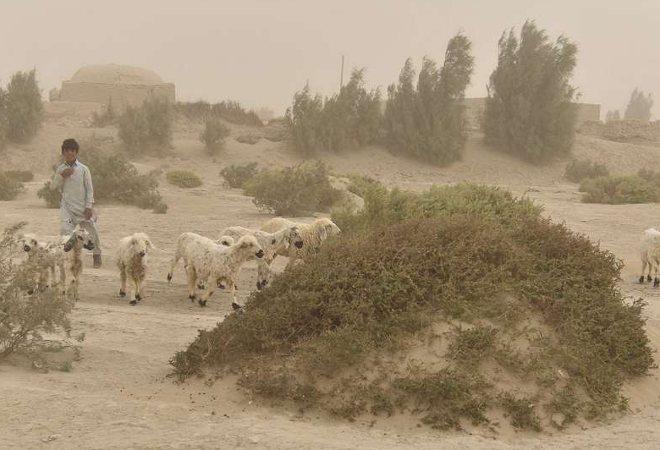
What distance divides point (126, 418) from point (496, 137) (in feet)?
129

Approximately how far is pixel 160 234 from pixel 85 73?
125 ft

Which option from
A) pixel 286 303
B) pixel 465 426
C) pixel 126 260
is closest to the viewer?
pixel 465 426

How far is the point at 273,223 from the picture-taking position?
1427 cm

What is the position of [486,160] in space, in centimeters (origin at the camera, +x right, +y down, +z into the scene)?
(773, -321, 4277)

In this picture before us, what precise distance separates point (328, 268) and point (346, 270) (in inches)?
8.0

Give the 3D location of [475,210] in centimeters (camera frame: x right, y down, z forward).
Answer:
(174, -18, 1028)

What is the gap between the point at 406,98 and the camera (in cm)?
4237

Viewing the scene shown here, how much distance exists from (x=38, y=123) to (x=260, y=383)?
32634 millimetres

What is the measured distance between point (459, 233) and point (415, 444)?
2.82 m

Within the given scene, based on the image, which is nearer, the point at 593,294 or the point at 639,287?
the point at 593,294

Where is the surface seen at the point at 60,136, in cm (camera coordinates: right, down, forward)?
(-1137, -373, 3789)

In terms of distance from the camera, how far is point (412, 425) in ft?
22.4

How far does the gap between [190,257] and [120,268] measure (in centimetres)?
92

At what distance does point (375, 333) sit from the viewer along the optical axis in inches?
300

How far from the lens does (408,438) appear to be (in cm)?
659

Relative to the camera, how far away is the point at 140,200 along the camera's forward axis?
22.5 metres

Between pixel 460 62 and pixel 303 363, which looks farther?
pixel 460 62

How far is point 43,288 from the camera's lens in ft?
33.8

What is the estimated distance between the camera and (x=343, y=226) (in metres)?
13.7

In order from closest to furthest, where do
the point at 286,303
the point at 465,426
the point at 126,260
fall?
the point at 465,426
the point at 286,303
the point at 126,260

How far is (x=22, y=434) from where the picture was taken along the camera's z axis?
637cm
